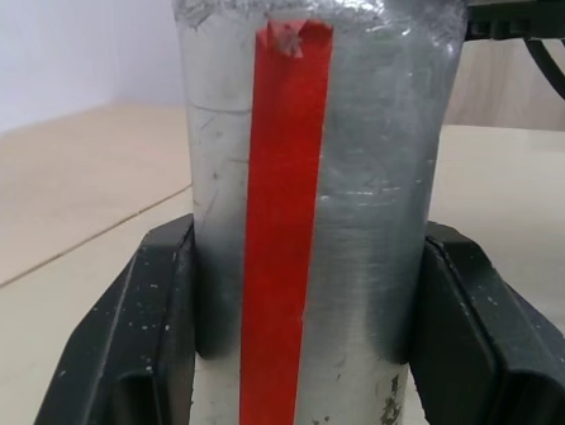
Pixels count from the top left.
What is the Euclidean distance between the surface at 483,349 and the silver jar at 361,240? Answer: 2.1 cm
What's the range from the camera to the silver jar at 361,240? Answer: 7.2 cm
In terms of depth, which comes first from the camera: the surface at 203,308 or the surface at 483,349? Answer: the surface at 483,349
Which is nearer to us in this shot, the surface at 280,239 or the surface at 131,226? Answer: the surface at 280,239
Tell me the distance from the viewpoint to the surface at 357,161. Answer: 6.7 cm
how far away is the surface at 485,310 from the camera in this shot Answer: 6.9 cm
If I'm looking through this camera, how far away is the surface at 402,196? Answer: 7.2 cm
